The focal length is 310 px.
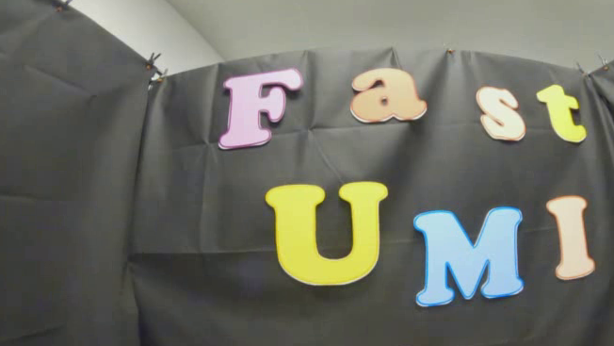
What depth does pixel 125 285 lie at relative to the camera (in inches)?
32.66

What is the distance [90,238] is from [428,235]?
104.2 cm

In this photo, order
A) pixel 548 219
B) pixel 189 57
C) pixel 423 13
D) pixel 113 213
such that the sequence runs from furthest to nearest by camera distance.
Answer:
1. pixel 189 57
2. pixel 423 13
3. pixel 113 213
4. pixel 548 219

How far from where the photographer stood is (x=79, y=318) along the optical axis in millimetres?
605

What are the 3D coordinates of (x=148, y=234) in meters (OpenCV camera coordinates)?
(-0.555, 0.216, 0.924)

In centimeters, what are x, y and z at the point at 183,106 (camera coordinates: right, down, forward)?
(-48.1, -31.5, 109.5)

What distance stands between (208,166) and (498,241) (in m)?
0.969

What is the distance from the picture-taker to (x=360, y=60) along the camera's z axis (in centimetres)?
105.3

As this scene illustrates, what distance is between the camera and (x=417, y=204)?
83.9cm

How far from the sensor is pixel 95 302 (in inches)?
27.02

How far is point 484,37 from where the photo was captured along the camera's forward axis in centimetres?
194.2

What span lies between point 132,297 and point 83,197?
424mm

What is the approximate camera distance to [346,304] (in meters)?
0.780

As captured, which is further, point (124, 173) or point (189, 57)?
point (189, 57)

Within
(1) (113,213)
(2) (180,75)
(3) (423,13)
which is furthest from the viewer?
(3) (423,13)

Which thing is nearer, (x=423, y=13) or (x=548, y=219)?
(x=548, y=219)

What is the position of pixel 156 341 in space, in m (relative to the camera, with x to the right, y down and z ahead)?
(-0.539, 0.625, 0.790)

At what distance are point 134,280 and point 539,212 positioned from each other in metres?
1.396

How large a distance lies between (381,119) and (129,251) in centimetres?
100.0

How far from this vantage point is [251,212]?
0.908m

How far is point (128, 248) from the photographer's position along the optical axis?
89.7cm

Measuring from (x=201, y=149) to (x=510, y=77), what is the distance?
1.196 metres

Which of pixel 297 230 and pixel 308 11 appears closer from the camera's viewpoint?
pixel 297 230
